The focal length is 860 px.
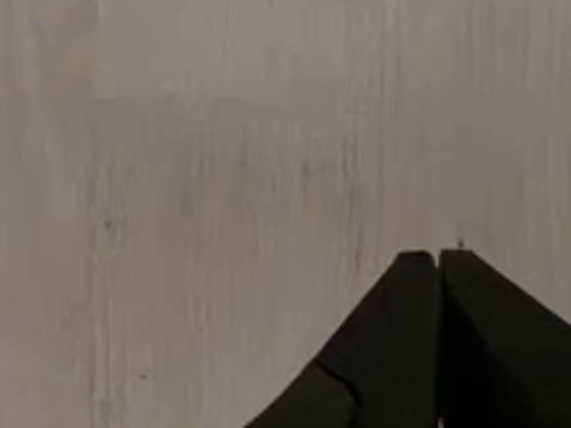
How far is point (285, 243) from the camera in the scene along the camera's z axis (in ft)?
0.447

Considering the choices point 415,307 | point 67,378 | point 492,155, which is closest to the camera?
point 415,307

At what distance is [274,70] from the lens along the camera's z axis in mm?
131

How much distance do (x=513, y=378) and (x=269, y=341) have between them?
7.3 cm

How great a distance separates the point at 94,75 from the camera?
137 millimetres

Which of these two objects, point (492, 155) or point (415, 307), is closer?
point (415, 307)

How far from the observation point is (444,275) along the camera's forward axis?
9.5 cm

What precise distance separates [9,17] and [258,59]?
0.137 feet

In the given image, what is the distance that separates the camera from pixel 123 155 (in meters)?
0.139

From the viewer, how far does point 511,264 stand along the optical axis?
0.426ft

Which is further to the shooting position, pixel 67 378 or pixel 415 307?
pixel 67 378

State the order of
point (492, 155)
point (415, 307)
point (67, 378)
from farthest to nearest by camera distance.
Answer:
1. point (67, 378)
2. point (492, 155)
3. point (415, 307)

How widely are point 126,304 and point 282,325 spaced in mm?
26

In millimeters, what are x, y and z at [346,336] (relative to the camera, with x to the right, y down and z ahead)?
(6, 11, 79)

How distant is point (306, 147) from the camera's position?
0.133 metres

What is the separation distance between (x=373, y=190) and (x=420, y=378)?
0.063 m

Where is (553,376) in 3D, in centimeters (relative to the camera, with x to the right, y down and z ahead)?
(2.2, 1.3, 7.1)

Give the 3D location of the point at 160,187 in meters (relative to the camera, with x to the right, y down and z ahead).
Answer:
(-0.020, -0.004, 0.139)

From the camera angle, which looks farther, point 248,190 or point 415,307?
point 248,190

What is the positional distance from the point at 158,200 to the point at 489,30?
5.8 centimetres

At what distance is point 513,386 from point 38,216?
0.096 metres

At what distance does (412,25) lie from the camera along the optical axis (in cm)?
12.6

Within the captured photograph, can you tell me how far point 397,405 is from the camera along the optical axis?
2.63 inches
